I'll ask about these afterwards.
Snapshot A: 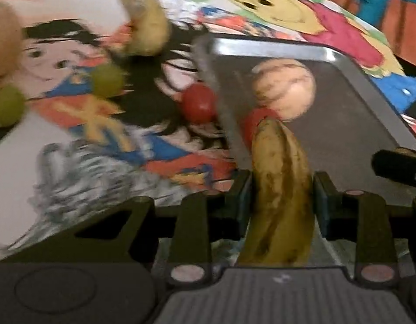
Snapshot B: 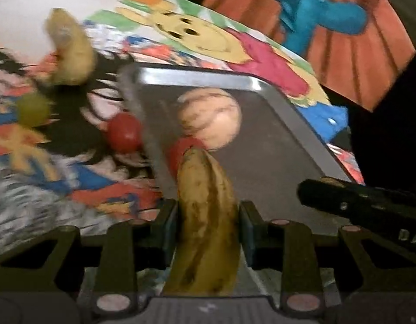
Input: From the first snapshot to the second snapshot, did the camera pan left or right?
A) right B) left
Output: A) right
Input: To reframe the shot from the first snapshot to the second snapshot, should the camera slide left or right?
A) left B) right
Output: B) right
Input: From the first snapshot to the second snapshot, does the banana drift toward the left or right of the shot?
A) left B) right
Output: A) left
